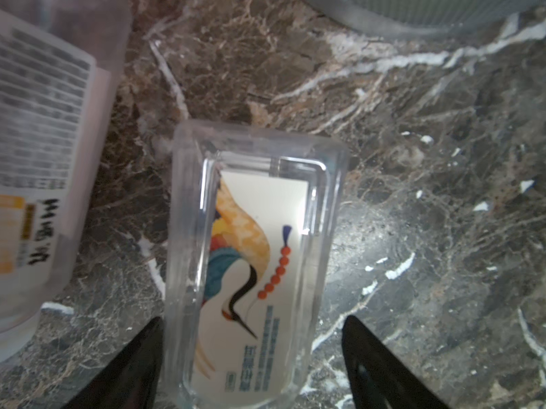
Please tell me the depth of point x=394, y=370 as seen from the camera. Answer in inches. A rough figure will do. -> 3in
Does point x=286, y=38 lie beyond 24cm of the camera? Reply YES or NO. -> NO
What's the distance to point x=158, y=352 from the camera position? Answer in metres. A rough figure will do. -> 0.08m
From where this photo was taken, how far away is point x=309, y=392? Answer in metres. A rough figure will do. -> 0.16m
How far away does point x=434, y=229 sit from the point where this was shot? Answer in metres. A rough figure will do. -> 0.15m
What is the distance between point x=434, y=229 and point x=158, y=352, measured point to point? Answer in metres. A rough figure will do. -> 0.16m
